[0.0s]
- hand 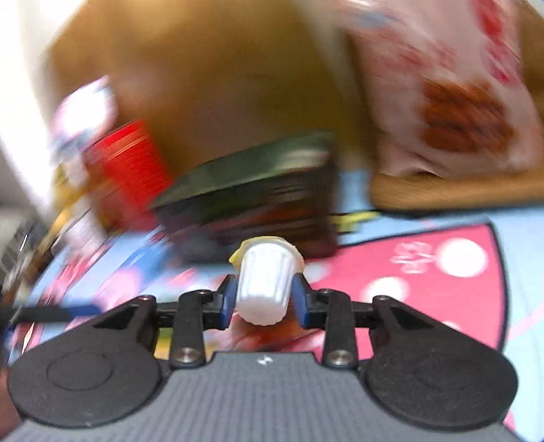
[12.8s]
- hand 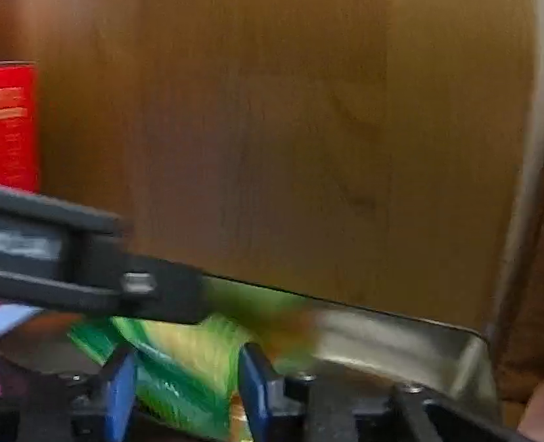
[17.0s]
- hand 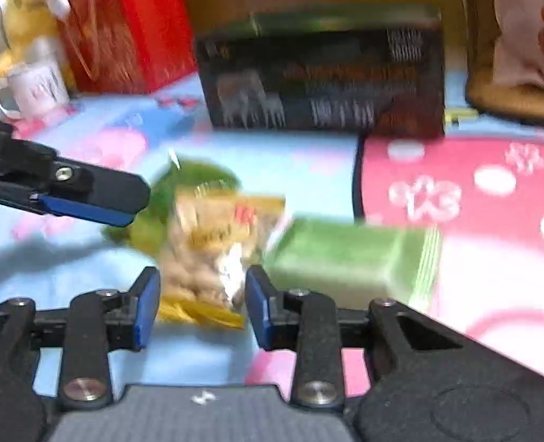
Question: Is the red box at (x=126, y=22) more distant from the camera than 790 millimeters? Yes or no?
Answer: no

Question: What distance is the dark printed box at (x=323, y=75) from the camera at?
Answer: around 281 millimeters

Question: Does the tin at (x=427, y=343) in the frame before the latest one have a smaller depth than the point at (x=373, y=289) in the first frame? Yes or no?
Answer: no

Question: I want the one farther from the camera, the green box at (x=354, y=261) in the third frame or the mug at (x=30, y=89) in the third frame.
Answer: the mug

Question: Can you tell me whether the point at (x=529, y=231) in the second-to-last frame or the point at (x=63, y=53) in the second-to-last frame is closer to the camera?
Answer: the point at (x=529, y=231) in the second-to-last frame

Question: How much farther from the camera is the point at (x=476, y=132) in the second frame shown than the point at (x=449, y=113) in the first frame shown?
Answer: 75 millimeters

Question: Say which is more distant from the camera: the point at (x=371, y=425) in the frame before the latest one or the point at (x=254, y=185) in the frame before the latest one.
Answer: the point at (x=254, y=185) in the frame before the latest one

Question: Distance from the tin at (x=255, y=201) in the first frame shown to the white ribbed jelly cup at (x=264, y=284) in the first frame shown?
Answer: around 101 millimeters

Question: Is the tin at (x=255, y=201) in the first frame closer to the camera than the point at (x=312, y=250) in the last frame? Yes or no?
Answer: no

